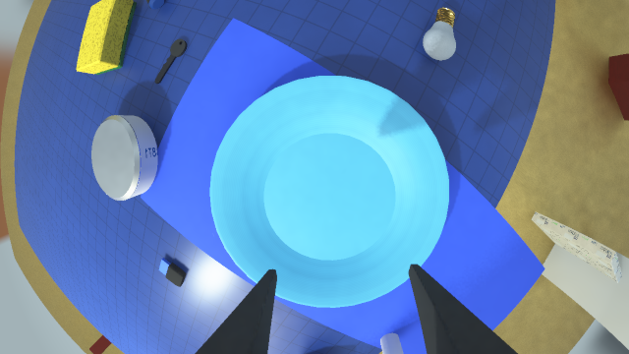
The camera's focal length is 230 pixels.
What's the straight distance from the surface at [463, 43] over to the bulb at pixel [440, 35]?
5.0 cm

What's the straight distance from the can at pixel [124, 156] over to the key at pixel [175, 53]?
10.8 cm

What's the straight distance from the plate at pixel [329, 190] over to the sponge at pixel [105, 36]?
28.3 cm

